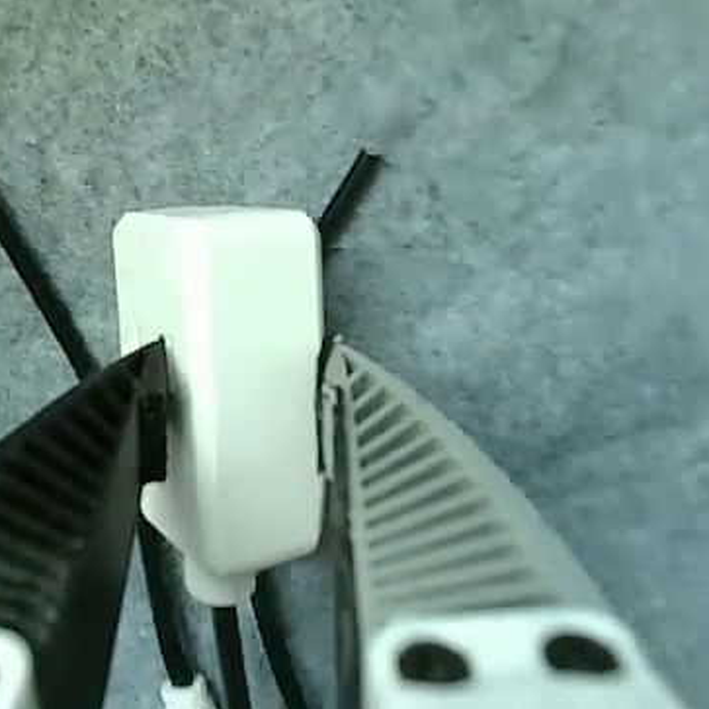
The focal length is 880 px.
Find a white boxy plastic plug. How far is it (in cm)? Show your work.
Pixel: (213, 295)
Opposite edges: (215, 208), (231, 576)
Span in the image = √((231 - 215)² + (576 - 208)²) = 368 px
True span ≈ 5.2 cm
Depth = focal length × true span / span in the image = 880 × 5.2 / 368 = 12.4 cm
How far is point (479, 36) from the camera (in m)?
0.126
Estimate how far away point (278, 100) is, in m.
0.137
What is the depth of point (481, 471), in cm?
10.0
